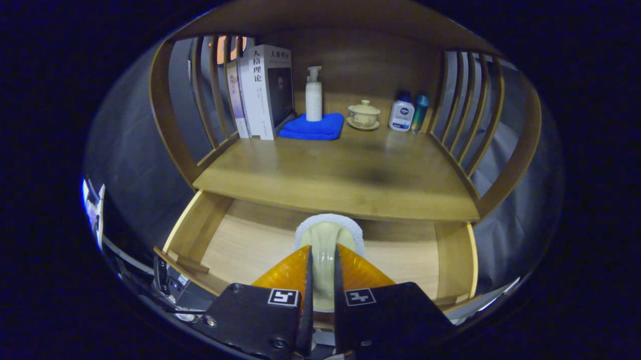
Depth comparison of the folded blue cloth at (313, 127) and the open drawer at (235, 240): the farther is the folded blue cloth.
The countertop at (341, 174) has a depth from the camera of 25.6 centimetres.
Between the point at (371, 268) and the point at (309, 178), the one that comes first in depth is the point at (371, 268).
